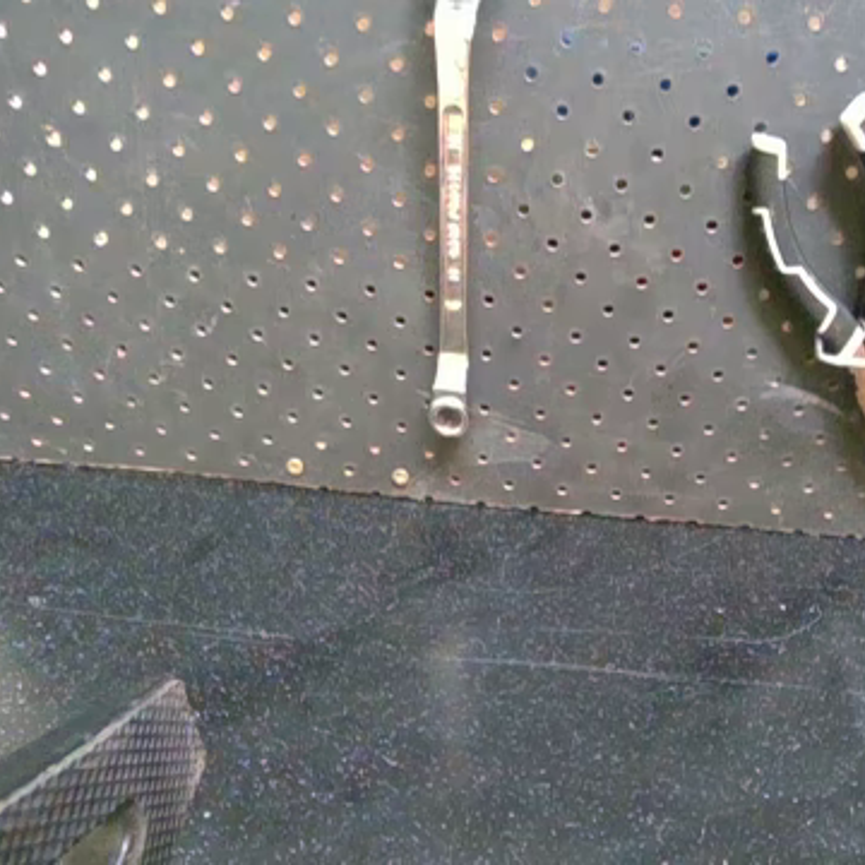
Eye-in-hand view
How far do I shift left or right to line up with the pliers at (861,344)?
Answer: right 112 millimetres
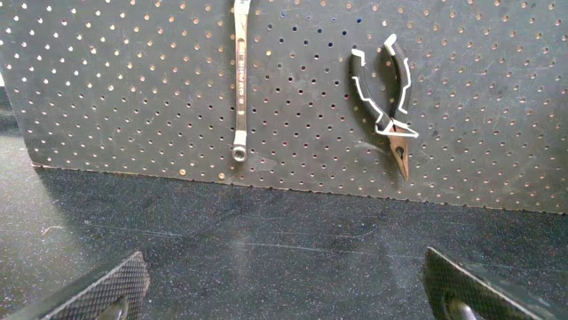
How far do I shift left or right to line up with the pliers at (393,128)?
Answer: right 115 millimetres
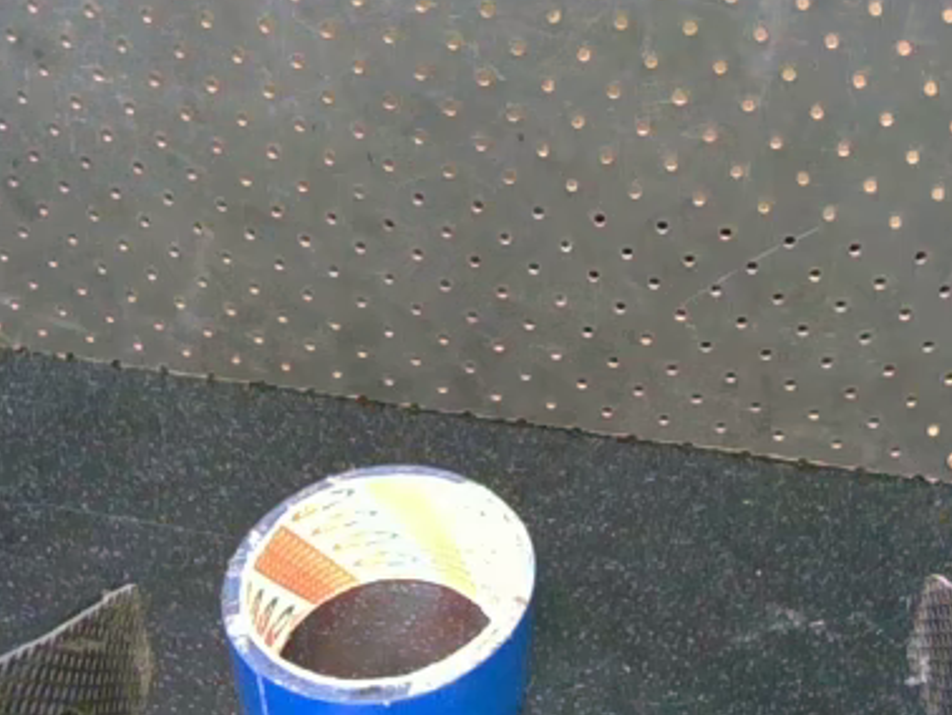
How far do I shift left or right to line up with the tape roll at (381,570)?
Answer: left 56 millimetres
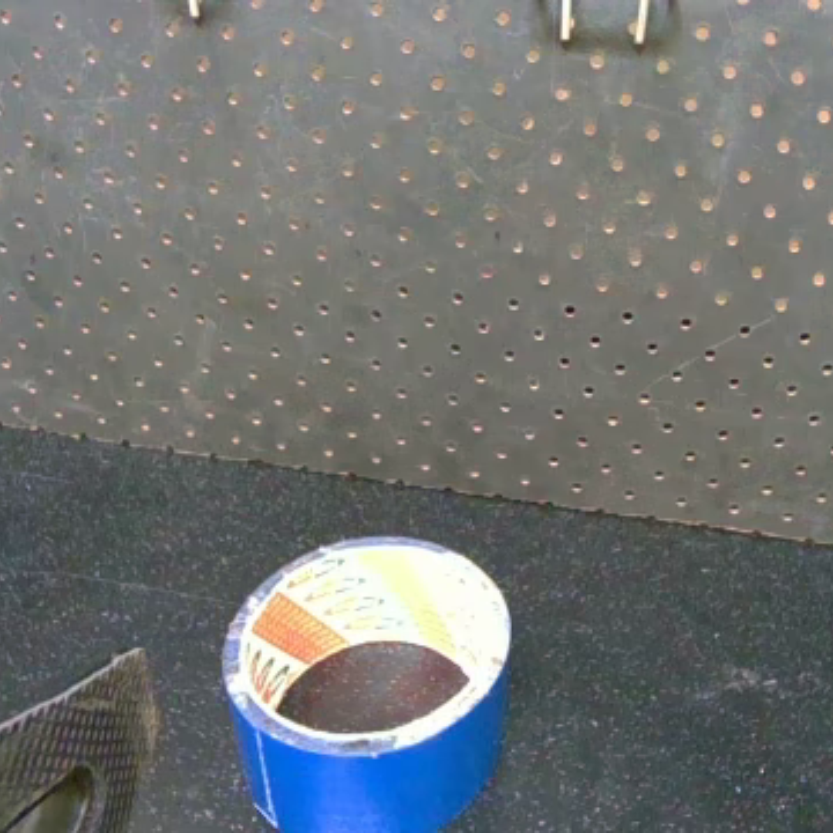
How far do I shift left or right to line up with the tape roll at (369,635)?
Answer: left 56 millimetres
